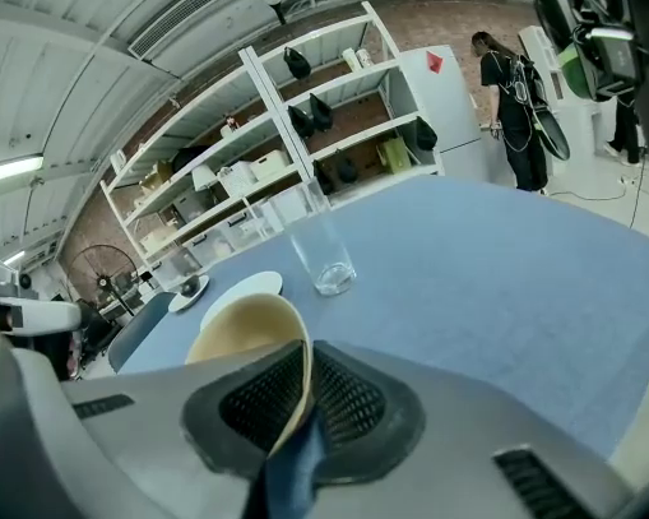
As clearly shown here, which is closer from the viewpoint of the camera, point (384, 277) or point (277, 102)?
point (384, 277)

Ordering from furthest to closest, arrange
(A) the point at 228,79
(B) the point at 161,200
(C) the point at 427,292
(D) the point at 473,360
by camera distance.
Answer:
(B) the point at 161,200 → (A) the point at 228,79 → (C) the point at 427,292 → (D) the point at 473,360

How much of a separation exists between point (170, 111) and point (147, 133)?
0.430 meters

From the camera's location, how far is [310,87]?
1.449 m

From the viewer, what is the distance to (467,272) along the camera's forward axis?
169mm

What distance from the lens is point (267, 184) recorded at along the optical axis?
1.319 meters

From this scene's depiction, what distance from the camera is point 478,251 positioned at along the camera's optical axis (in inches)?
7.13

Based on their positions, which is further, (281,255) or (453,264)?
(281,255)

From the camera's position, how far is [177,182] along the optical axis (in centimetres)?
130.7

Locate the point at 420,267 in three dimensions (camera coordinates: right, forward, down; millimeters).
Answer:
(109, 209, 10)

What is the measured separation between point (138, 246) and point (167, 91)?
1.708 m

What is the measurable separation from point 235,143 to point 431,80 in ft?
5.220

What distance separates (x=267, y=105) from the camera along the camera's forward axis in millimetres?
1044

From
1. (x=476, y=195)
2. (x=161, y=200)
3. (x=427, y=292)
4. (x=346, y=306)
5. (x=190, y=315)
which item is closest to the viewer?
(x=427, y=292)

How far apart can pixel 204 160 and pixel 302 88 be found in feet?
3.893

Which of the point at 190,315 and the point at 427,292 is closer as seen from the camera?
the point at 427,292

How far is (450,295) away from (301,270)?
8.94 inches

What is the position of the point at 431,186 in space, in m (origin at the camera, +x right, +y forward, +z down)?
(0.254, 0.404, -0.166)

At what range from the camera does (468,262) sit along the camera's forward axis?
178 mm

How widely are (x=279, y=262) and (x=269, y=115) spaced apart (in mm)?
1235

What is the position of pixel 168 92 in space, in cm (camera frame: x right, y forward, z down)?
(-164.4, 122.6, -176.3)

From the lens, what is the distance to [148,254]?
154.2 cm

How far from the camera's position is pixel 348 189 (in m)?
1.701
